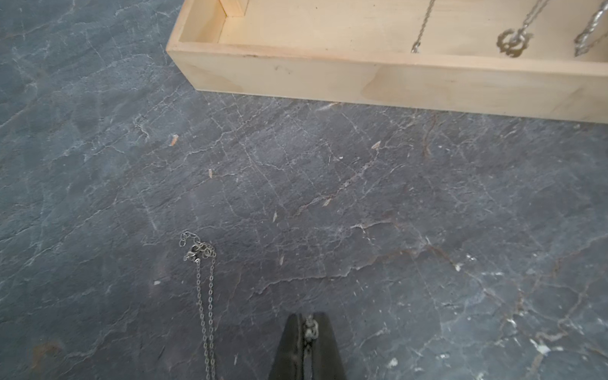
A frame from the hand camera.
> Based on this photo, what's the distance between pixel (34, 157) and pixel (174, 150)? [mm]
113 millimeters
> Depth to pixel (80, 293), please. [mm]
158 millimeters
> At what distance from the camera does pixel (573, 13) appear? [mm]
174 millimeters
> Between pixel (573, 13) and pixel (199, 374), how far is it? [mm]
320 millimeters
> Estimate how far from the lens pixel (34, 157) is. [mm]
192 millimeters
